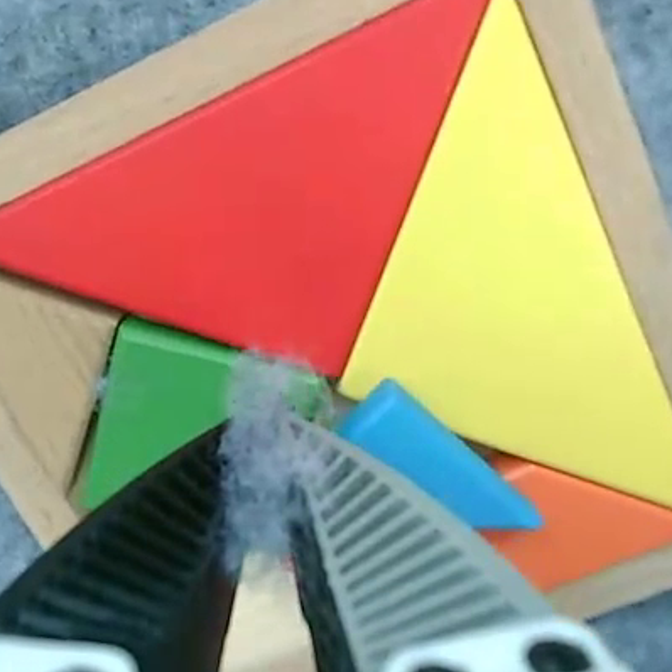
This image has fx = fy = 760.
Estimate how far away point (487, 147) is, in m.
0.115
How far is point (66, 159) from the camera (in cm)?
11.8
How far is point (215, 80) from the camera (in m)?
0.114
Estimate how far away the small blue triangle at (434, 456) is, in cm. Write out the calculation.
Actual size ≈ 3.7 cm
Edges: (359, 404), (539, 529)
Size in the image = √((539 - 359)² + (529 - 404)²) = 219 px
Depth = focal length · actual size / size in the image = 760 · 3.7 / 219 = 12.8 cm
